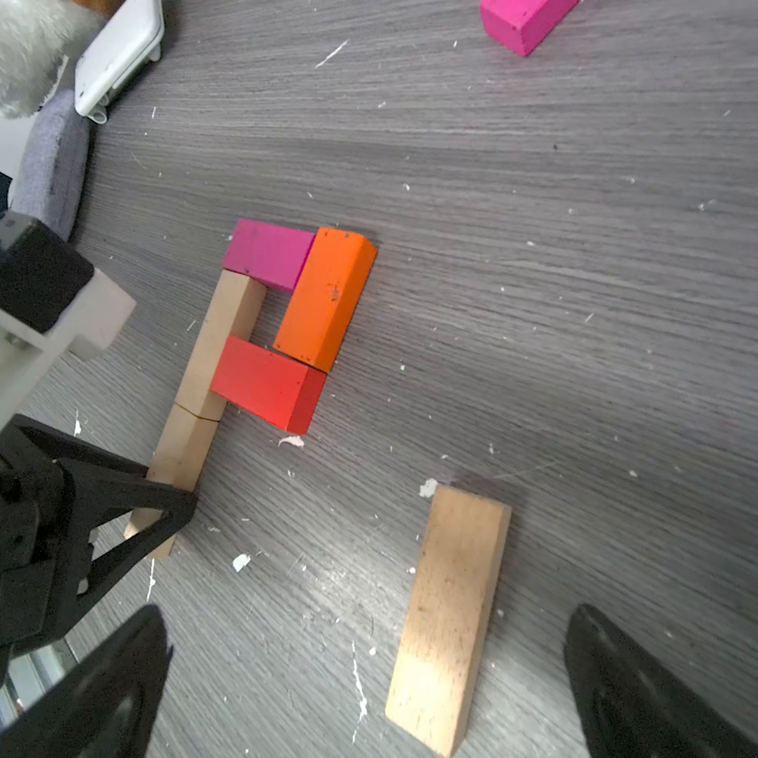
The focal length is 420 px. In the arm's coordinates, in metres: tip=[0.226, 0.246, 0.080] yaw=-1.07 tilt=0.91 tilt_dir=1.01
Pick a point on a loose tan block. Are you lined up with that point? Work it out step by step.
Loose tan block: pixel (453, 610)
Where the gripper would land, going straight down: (460, 593)
Offset right in the picture: about -0.004 m
Offset up in the picture: about -0.005 m
Picture right, in the arm's axes = (cos(yaw), sin(yaw)) = (cos(-1.07), sin(-1.07)) = (0.480, -0.877)
Picture up, in the arm's axes = (-sin(yaw), cos(yaw)) = (0.877, 0.480)
Move = offset right * picture right + offset up * picture up = -0.004 * (0.480, -0.877) + (-0.005) * (0.877, 0.480) = (-0.006, 0.001) m
Goal = tip + move = (0.226, 0.246) + (-0.006, 0.001) = (0.220, 0.247) m
Distance to move = sqrt((-0.006)^2 + 0.001^2) = 0.006 m
Lined up (within 0.02 m)? 0.006 < 0.02, so yes
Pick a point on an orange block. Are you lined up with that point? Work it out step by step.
Orange block: pixel (328, 299)
Where the gripper would land, going straight down: (460, 593)
Offset right in the picture: about -0.057 m
Offset up in the picture: about 0.111 m
Picture right, in the arm's axes = (cos(yaw), sin(yaw)) = (cos(-1.07), sin(-1.07)) = (0.480, -0.877)
Picture up, in the arm's axes = (-sin(yaw), cos(yaw)) = (0.877, 0.480)
Move = offset right * picture right + offset up * picture up = -0.057 * (0.480, -0.877) + 0.111 * (0.877, 0.480) = (0.070, 0.103) m
Goal = tip + move = (0.226, 0.246) + (0.070, 0.103) = (0.296, 0.349) m
Distance to move = sqrt(0.070^2 + 0.103^2) = 0.125 m
Lined up (within 0.02 m)? 0.125 >= 0.02, so no
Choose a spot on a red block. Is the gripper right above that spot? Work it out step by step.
Red block: pixel (268, 388)
Where the gripper would land, going straight down: (460, 593)
Offset right in the picture: about -0.091 m
Offset up in the picture: about 0.076 m
Picture right, in the arm's axes = (cos(yaw), sin(yaw)) = (cos(-1.07), sin(-1.07)) = (0.480, -0.877)
Picture up, in the arm's axes = (-sin(yaw), cos(yaw)) = (0.877, 0.480)
Move = offset right * picture right + offset up * picture up = -0.091 * (0.480, -0.877) + 0.076 * (0.877, 0.480) = (0.023, 0.116) m
Goal = tip + move = (0.226, 0.246) + (0.023, 0.116) = (0.249, 0.362) m
Distance to move = sqrt(0.023^2 + 0.116^2) = 0.118 m
Lined up (within 0.02 m)? 0.118 >= 0.02, so no
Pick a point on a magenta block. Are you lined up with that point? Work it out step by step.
Magenta block: pixel (271, 252)
Where the gripper would land, going straight down: (460, 593)
Offset right in the picture: about -0.093 m
Offset up in the picture: about 0.144 m
Picture right, in the arm's axes = (cos(yaw), sin(yaw)) = (cos(-1.07), sin(-1.07)) = (0.480, -0.877)
Picture up, in the arm's axes = (-sin(yaw), cos(yaw)) = (0.877, 0.480)
Move = offset right * picture right + offset up * picture up = -0.093 * (0.480, -0.877) + 0.144 * (0.877, 0.480) = (0.082, 0.151) m
Goal = tip + move = (0.226, 0.246) + (0.082, 0.151) = (0.308, 0.397) m
Distance to move = sqrt(0.082^2 + 0.151^2) = 0.172 m
Lined up (within 0.02 m)? 0.172 >= 0.02, so no
